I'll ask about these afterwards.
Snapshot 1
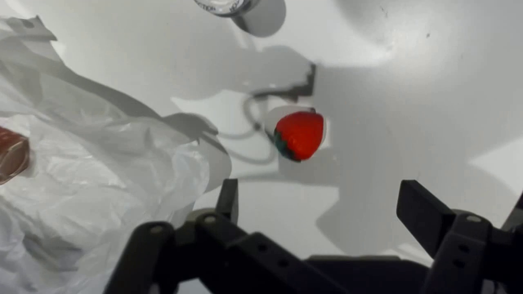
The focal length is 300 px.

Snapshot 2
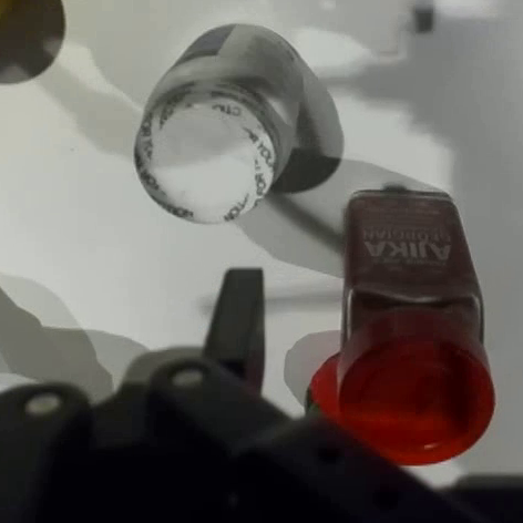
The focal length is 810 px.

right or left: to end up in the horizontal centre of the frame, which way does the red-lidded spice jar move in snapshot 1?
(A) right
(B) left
A

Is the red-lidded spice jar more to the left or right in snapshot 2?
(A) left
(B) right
B

